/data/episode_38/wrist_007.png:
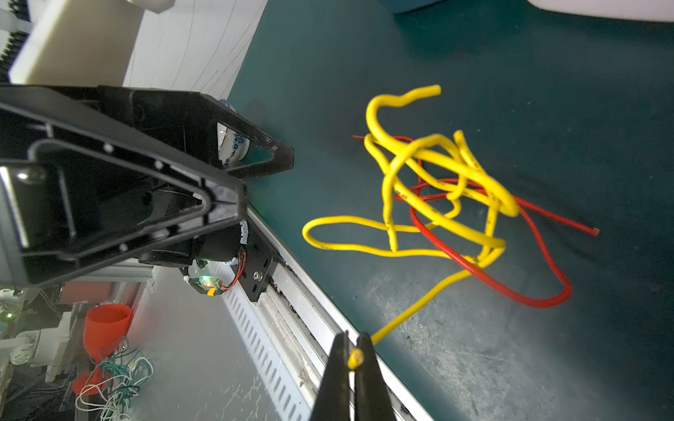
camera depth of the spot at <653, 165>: 0.14 meters
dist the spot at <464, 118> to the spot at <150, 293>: 0.74 meters
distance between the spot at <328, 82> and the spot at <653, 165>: 0.33 meters
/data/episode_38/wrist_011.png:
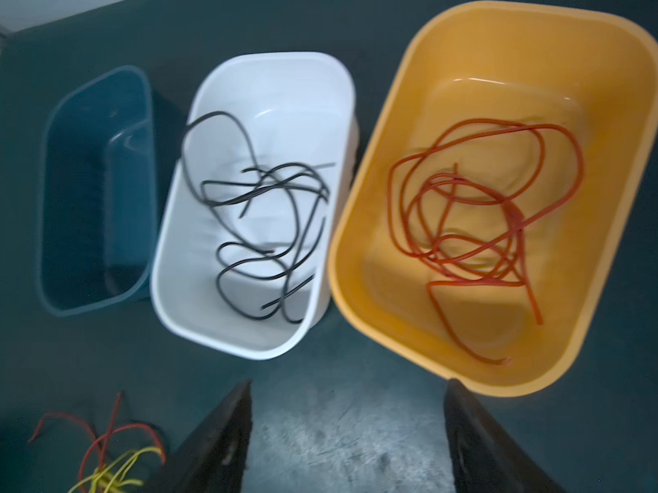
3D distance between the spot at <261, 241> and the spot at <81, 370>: 0.29 meters
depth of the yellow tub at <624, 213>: 0.15 meters
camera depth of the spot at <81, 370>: 0.37 meters
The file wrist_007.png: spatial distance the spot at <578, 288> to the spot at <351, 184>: 0.21 meters
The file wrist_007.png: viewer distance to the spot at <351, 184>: 0.30 meters
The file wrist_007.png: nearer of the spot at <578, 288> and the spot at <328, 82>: the spot at <578, 288>
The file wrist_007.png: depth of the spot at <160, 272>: 0.65 meters
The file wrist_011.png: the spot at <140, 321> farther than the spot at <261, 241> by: 0.05 meters
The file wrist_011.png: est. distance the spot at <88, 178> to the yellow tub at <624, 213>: 0.54 meters
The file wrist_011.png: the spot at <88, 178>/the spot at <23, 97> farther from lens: the spot at <23, 97>
